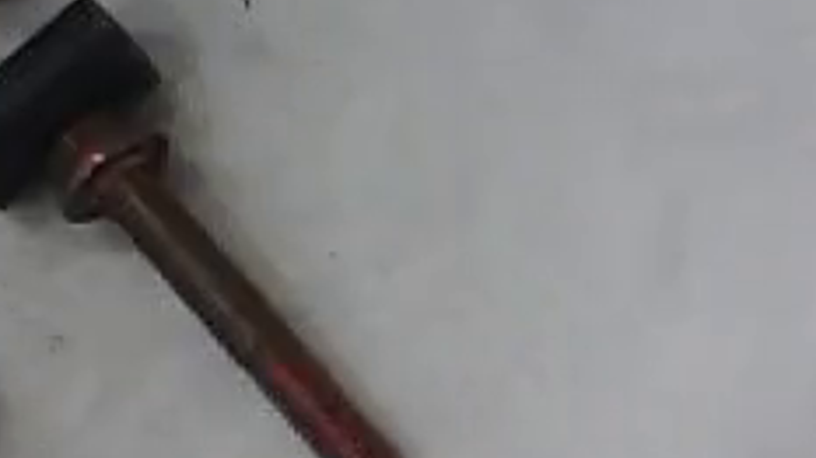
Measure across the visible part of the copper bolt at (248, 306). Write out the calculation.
Actual size ≈ 7.2 cm
Opposite edges: (68, 130), (401, 455)
Size in pixels = √((401 − 68)² + (455 − 130)²) = 465 px
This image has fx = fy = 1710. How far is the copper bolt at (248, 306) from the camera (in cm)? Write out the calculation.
Distance from the camera = focal length × actual size ÷ size in pixels = 1710 × 7.2 ÷ 465 = 26.5 cm
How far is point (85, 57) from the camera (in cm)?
26.4
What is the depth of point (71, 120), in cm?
26.6
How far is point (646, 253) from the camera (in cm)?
26.0
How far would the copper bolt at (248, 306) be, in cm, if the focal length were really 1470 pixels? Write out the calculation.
Distance from the camera = focal length × actual size ÷ size in pixels = 1470 × 7.2 ÷ 465 = 22.8 cm
